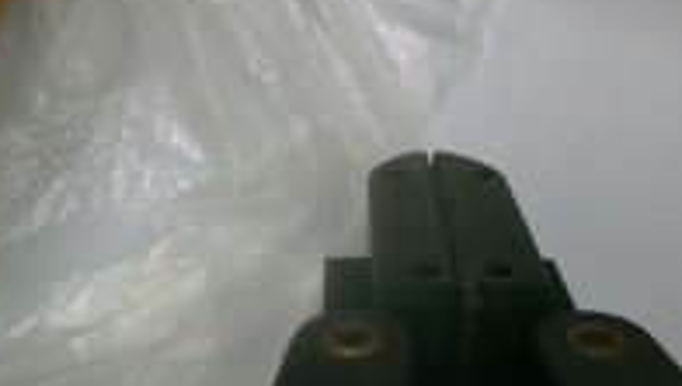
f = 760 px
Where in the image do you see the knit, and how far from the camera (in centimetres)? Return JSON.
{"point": null, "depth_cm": null}
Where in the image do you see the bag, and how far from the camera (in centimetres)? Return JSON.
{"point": [144, 154], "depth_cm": 12.3}
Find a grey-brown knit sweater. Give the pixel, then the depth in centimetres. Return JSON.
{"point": null, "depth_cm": null}
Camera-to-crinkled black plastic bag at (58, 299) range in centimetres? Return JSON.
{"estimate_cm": null}
